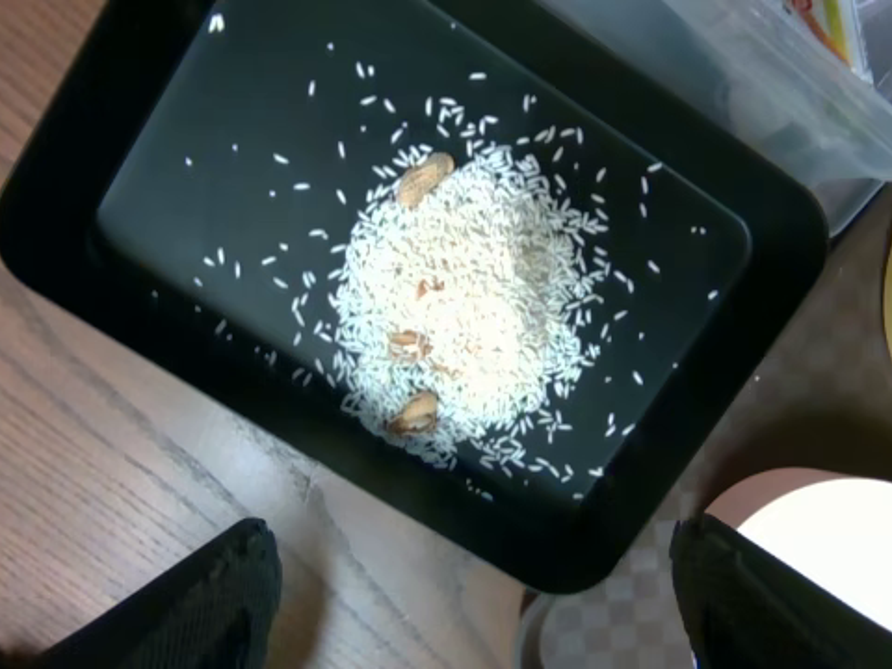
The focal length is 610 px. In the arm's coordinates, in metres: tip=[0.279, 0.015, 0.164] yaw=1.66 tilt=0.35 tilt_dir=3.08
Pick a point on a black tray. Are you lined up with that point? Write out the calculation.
Black tray: pixel (114, 214)
Going straight down, the gripper lands at: (446, 371)
Offset right in the image ≈ -0.142 m
Offset up in the image ≈ 0.066 m
Image right, in the arm's axes = (cos(yaw), sin(yaw)) = (cos(1.66), sin(1.66)) = (-0.089, 0.996)
Image up, in the arm's axes = (-sin(yaw), cos(yaw)) = (-0.996, -0.089)
Move = offset right × image right + offset up × image up = -0.142 × (-0.089, 0.996) + 0.066 × (-0.996, -0.089) = (-0.053, -0.147) m
Target = tip + move = (0.279, 0.015) + (-0.053, -0.147) = (0.226, -0.132) m
Distance to move = √((-0.053)² + (-0.147)²) = 0.156 m
Lined up (within 0.02 m)? 0.156 ≥ 0.02, so no
